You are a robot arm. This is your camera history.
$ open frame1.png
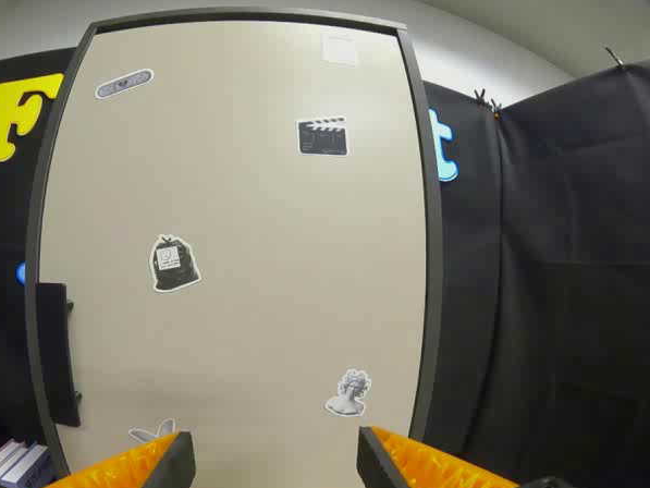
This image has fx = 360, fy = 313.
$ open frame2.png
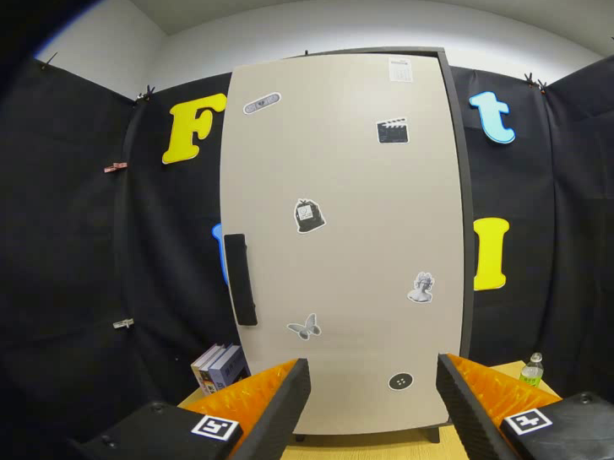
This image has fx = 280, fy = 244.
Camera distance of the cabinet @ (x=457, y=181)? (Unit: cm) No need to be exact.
35 cm.
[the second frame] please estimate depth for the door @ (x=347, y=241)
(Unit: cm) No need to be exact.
37 cm.
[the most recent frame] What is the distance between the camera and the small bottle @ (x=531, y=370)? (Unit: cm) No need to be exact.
43 cm.
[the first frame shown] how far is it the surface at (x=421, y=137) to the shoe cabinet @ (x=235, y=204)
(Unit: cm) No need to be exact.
19 cm.
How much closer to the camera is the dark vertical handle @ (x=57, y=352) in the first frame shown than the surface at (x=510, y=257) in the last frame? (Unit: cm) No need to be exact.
61 cm.
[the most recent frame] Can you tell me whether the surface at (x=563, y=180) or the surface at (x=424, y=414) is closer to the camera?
The surface at (x=424, y=414).
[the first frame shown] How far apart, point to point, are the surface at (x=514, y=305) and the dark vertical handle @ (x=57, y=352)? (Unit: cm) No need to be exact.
108 cm.
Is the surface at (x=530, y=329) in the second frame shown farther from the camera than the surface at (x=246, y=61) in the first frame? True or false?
True.
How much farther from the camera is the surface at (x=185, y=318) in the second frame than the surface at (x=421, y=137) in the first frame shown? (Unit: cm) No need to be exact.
55 cm.
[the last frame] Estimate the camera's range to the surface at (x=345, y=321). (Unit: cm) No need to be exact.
37 cm.
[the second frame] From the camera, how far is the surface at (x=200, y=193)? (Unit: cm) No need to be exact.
89 cm.
